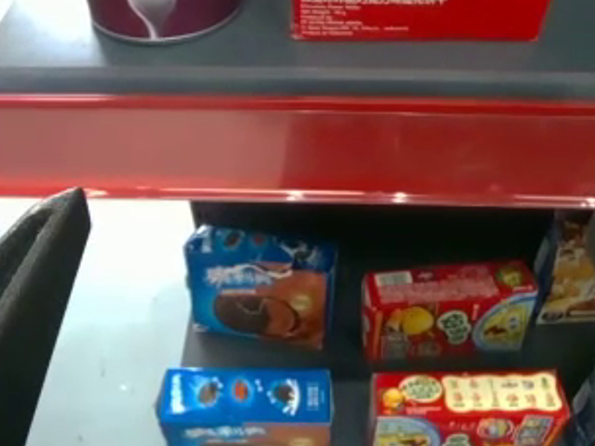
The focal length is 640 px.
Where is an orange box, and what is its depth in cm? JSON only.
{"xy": [450, 415], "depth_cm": 49.5}
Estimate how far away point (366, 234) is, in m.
0.648
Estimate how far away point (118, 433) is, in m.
1.230
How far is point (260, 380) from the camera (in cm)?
51.3
